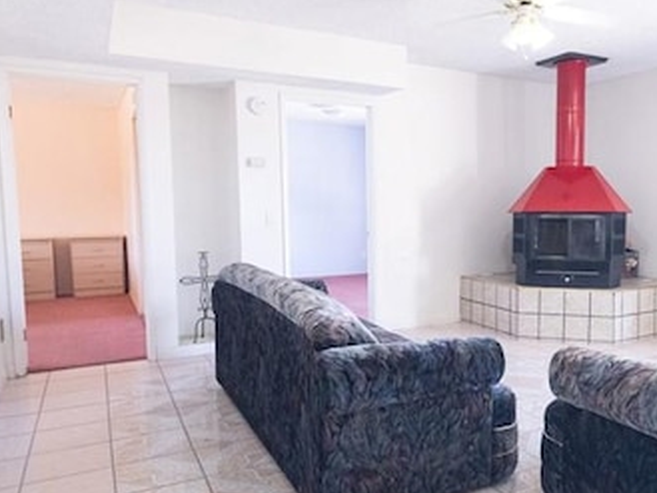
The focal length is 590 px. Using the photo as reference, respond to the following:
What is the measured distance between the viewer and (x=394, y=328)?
535 centimetres

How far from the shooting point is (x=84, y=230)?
25.7 feet

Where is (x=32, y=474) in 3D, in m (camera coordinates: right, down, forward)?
(-1.24, 0.99, 2.84)

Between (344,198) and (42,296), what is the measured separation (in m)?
4.09

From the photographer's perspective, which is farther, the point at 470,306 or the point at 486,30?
the point at 470,306

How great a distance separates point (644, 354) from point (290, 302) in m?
2.99

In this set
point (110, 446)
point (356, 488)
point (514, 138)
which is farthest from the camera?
point (514, 138)

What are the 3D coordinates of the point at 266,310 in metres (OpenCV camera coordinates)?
(-0.26, 0.29, 2.78)

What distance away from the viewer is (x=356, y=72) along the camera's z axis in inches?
179

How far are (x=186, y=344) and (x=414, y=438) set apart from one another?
9.90 ft

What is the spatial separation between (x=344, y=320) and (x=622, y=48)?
11.7 ft

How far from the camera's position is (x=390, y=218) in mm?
5259

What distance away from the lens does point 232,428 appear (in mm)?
3197

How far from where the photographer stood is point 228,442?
9.89 ft

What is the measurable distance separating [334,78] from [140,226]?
180 centimetres

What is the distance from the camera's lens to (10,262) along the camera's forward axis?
433 cm

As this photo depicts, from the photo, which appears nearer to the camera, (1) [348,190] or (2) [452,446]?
(2) [452,446]

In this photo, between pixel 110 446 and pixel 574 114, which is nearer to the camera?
pixel 110 446

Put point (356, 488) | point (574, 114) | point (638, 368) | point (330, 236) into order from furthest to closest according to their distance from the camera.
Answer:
point (330, 236) → point (574, 114) → point (356, 488) → point (638, 368)

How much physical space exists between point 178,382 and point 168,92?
2.17m

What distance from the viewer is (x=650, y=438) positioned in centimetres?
164

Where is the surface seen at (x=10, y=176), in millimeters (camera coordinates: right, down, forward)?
(-1989, -446, 4327)

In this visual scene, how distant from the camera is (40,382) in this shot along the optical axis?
422 centimetres
